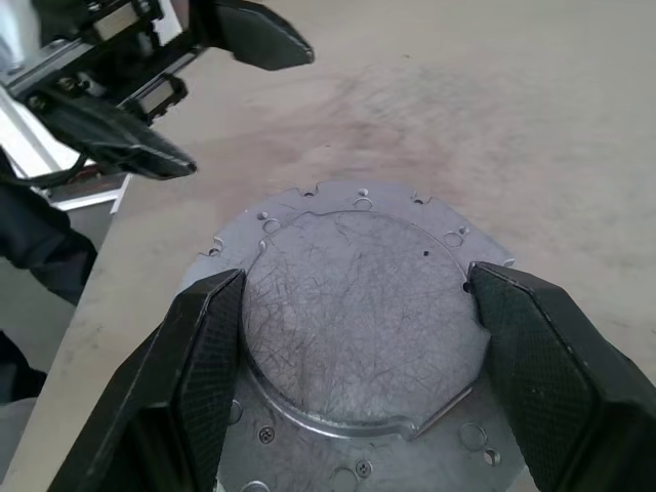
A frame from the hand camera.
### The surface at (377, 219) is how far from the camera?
Estimated at 11.1 centimetres.

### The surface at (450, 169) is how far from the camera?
Estimated at 22.7 centimetres.

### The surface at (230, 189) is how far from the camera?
Estimated at 25.9 centimetres.

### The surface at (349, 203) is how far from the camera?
Estimated at 11.7 centimetres.

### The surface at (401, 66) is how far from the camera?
Estimated at 32.6 centimetres.

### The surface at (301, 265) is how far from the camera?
Estimated at 10.2 centimetres.

